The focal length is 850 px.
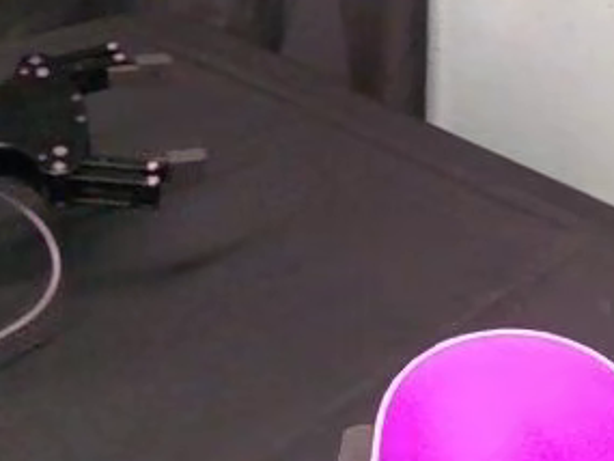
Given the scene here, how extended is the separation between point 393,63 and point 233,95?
1.075ft

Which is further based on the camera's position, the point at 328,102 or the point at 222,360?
the point at 328,102

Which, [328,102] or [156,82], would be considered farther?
[156,82]

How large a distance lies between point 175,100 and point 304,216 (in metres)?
0.22

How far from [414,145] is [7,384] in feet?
1.06

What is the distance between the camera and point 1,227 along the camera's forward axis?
1.877ft

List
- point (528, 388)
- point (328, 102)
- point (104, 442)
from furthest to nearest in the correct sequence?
point (328, 102)
point (104, 442)
point (528, 388)

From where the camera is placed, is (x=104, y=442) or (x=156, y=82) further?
(x=156, y=82)

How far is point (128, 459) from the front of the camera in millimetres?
396

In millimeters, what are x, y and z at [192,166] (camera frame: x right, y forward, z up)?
(-56, 445, 33)

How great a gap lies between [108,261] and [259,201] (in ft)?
0.34

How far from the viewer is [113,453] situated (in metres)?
0.40

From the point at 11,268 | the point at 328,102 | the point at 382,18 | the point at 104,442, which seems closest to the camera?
the point at 104,442

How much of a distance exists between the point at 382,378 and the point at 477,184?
7.94 inches

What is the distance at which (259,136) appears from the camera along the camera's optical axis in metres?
0.66

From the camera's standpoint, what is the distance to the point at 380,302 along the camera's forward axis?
475 mm

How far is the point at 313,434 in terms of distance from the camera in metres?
0.40

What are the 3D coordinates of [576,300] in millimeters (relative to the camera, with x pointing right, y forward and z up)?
(150, 461, -40)

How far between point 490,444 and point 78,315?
1.126 feet

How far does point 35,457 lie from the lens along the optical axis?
1.324ft

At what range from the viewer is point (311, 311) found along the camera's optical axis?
47.5 cm

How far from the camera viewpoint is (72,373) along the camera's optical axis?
45.0 cm

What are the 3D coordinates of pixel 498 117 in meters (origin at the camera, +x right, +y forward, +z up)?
(0.229, 0.995, 0.136)
